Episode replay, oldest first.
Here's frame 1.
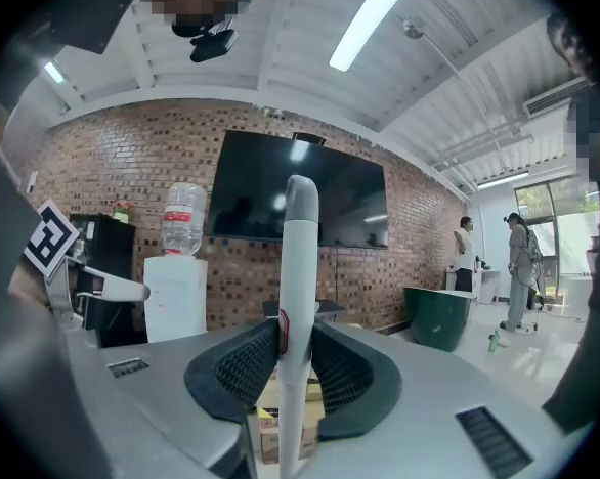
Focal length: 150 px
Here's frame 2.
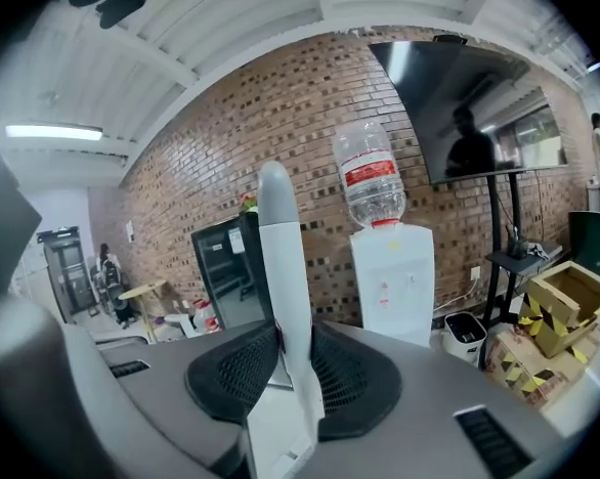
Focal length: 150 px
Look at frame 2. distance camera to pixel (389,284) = 0.57 m
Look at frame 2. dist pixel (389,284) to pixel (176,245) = 1.93 m
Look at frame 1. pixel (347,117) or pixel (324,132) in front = Pixel (324,132)
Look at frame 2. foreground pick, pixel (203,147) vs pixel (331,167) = Pixel (331,167)
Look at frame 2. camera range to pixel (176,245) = 1.41 m
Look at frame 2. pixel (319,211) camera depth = 1.01 m
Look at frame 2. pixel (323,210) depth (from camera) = 1.00 m
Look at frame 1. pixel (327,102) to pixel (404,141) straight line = 1.61 m
